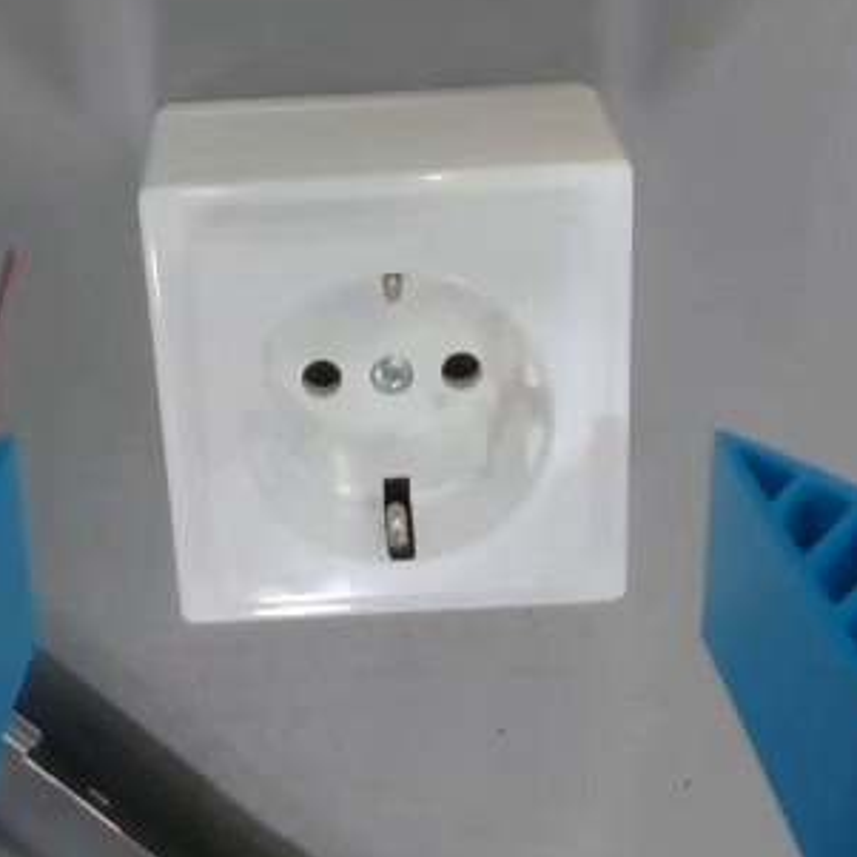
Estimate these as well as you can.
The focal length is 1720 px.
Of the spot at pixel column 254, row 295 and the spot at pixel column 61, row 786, the spot at pixel column 254, row 295 is higher.
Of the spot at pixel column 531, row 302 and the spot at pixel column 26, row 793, the spot at pixel column 531, row 302 is higher.
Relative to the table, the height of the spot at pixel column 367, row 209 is 47 mm.
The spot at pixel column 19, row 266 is 0 mm above the table.
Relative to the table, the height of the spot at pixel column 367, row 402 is 33 mm.
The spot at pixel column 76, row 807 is 16 mm above the table.
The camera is 252 mm above the table.
